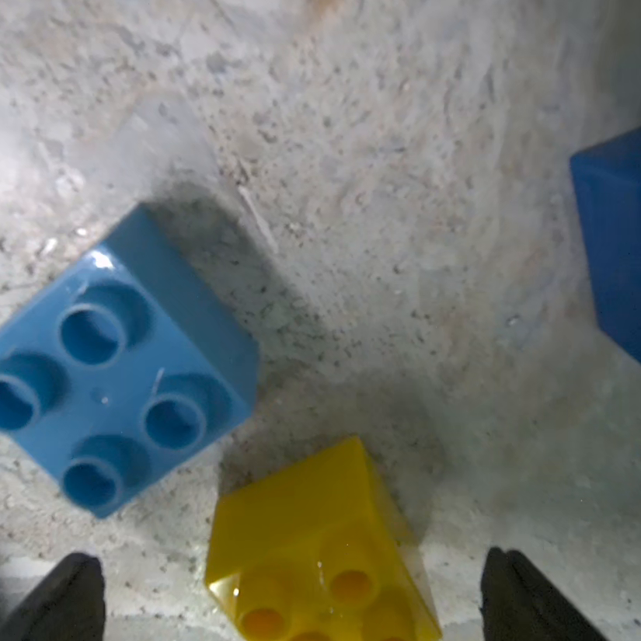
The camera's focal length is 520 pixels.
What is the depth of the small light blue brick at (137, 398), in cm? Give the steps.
Real span: about 3.0 cm
Opposite edges: (43, 291), (189, 458)
Span in pixels = sqrt((189 - 43)^2 + (458 - 291)^2) = 222 px
Depth = focal length * real span / span in pixels = 520 * 3.0 / 222 = 7.0 cm
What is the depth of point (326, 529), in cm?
8.6
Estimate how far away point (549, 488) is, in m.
0.110
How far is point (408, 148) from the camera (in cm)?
8.3
